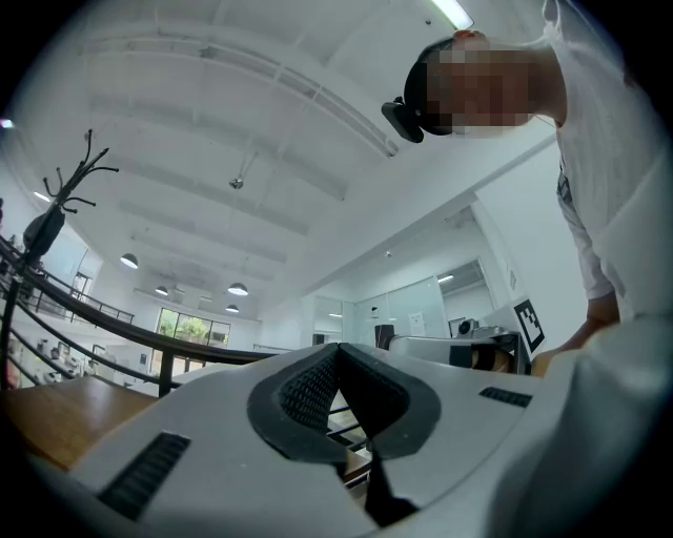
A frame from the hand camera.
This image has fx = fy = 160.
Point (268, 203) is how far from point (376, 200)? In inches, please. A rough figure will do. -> 107 in
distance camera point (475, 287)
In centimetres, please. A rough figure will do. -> 360 cm
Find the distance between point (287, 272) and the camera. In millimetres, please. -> 5150 mm
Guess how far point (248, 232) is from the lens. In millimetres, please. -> 4377 mm
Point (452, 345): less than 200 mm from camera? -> yes
